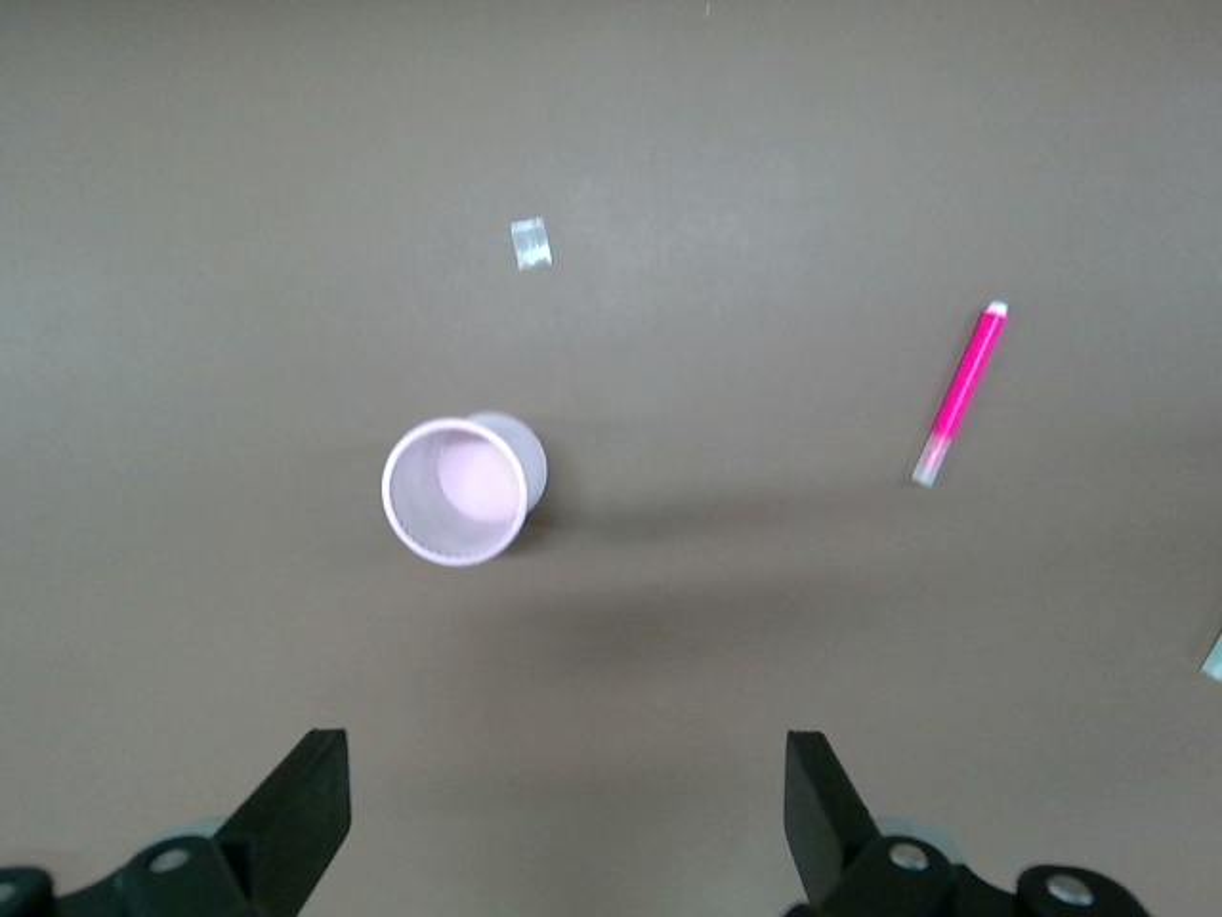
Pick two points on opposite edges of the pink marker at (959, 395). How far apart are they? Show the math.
Real span ≈ 13.1 cm
Edges: (920, 485), (1000, 303)
Span in pixels = sqrt((1000 - 920)^2 + (485 - 303)^2) = 199 px
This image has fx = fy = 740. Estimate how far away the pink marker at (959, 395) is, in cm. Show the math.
Depth = focal length * real span / span in pixels = 740 * 13.1 / 199 = 48.7 cm
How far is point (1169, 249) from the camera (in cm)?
48.1
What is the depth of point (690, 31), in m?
0.473
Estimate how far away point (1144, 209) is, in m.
0.477
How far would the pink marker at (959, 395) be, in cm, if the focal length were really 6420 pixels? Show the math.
Depth = focal length * real span / span in pixels = 6420 * 13.1 / 199 = 422.6 cm
